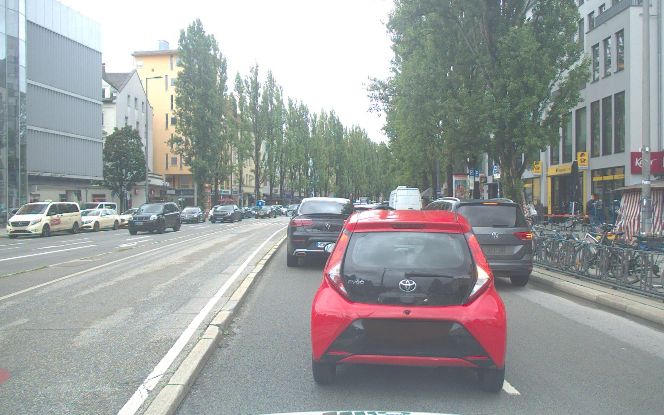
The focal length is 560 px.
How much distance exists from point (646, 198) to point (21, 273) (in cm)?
1697

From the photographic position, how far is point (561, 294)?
10.2 metres

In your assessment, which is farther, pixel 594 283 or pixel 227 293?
pixel 594 283

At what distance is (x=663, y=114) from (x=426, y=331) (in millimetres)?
34273

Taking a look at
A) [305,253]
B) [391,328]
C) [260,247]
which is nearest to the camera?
[391,328]

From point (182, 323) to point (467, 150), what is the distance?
2834 centimetres

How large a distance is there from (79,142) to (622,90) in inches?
1966

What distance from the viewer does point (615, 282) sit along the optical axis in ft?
34.6

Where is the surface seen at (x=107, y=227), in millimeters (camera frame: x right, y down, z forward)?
(-15473, 1470, 37536)

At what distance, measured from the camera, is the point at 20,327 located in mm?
6423

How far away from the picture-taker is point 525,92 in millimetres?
26595

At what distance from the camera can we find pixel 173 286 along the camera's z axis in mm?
9509

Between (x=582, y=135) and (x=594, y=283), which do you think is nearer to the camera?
(x=594, y=283)

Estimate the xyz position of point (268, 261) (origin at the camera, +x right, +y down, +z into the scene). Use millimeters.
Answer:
(-1663, 1333, 13551)

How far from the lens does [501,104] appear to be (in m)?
27.7

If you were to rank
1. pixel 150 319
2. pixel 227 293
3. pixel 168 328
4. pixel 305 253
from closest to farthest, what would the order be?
pixel 168 328 < pixel 150 319 < pixel 227 293 < pixel 305 253

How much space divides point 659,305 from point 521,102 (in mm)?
19378

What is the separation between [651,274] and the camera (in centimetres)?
897

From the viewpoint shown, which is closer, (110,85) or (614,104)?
(614,104)

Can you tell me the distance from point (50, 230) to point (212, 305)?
26.7m

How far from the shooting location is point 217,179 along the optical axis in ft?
262

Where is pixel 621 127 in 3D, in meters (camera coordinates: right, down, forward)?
(18.95, -4.87, 37.25)

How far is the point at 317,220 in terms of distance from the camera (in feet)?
40.8
